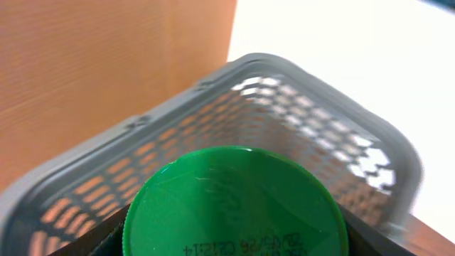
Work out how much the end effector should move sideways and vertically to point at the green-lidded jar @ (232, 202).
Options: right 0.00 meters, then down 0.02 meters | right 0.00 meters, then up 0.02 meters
right 0.00 meters, then up 0.02 meters
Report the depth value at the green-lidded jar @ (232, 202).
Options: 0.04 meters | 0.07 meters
0.07 meters
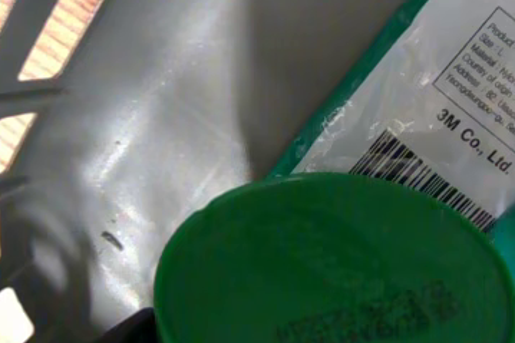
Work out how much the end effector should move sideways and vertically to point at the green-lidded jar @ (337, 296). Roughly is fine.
right 0.00 meters, then up 0.02 meters
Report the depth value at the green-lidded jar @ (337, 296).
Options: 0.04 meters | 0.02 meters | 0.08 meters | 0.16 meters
0.08 meters
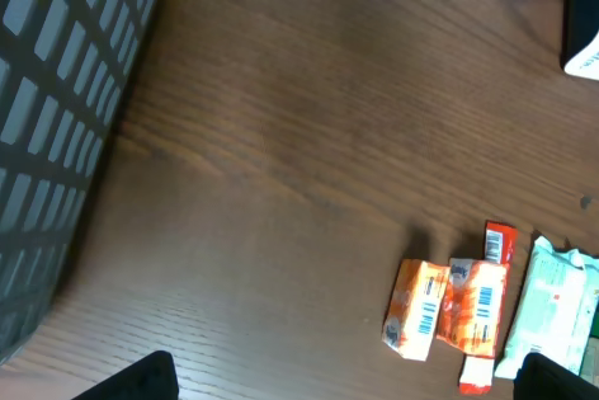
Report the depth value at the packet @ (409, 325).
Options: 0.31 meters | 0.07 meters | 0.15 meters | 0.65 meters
0.31 meters
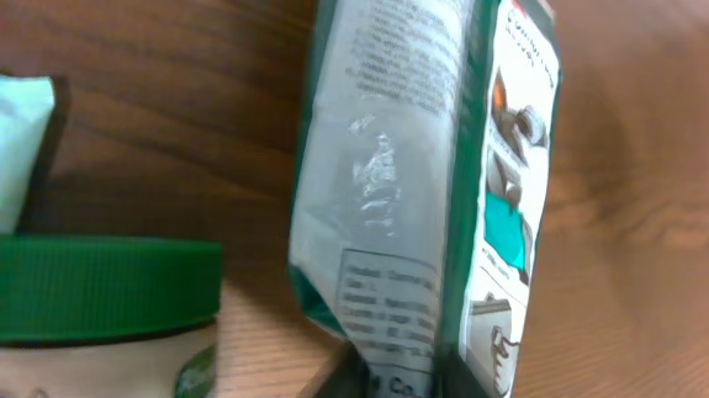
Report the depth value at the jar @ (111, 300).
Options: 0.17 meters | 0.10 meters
0.10 meters
